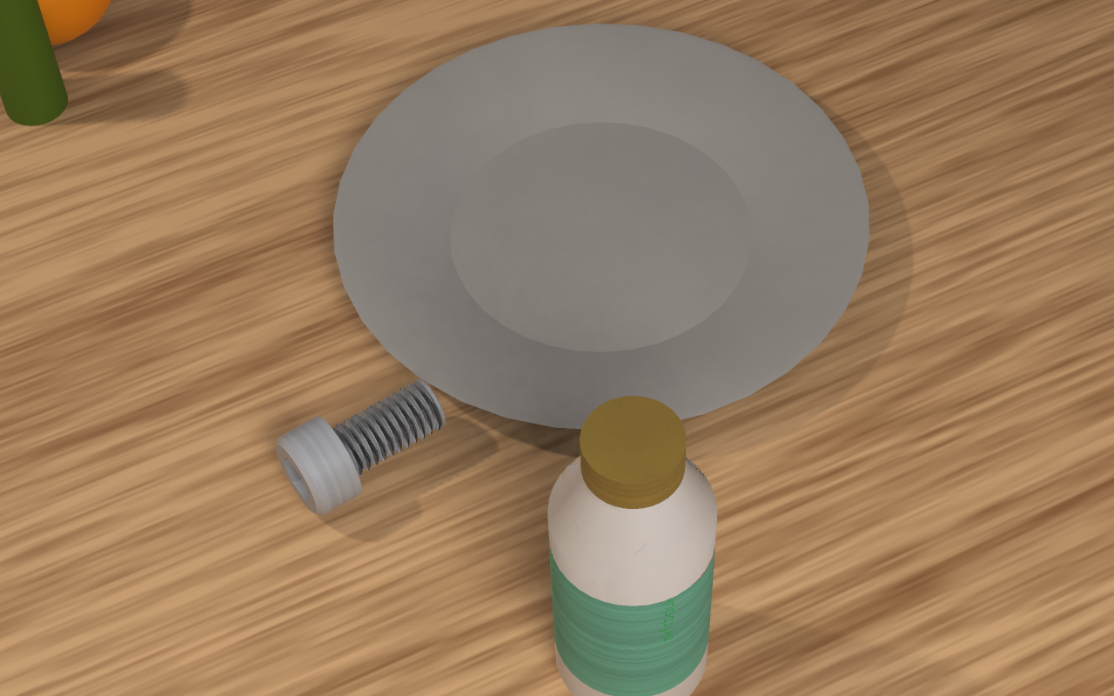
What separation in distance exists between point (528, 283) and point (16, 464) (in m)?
0.198

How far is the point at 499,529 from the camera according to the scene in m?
0.683

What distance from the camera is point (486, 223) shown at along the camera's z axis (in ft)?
2.500

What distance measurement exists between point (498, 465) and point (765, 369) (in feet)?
0.331

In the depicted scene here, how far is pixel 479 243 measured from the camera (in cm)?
75.6

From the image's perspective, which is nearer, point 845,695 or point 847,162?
point 845,695

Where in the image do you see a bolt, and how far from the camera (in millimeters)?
(355, 445), 678 millimeters

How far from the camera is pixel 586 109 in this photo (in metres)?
0.794

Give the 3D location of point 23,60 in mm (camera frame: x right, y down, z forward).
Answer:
(-210, -113, 777)

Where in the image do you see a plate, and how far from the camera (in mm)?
(600, 224), 760 mm

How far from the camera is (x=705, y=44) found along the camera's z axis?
0.800 meters

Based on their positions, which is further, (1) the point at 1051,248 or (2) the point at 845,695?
(1) the point at 1051,248

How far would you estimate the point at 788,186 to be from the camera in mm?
761

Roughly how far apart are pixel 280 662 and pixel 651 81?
0.939 feet

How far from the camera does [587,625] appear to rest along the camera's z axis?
59.7 centimetres

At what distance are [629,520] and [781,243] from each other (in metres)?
0.216

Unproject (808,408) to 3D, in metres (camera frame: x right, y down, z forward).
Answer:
(0.091, 0.022, 0.710)

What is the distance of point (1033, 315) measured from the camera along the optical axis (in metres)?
0.733

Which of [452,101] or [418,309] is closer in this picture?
[418,309]
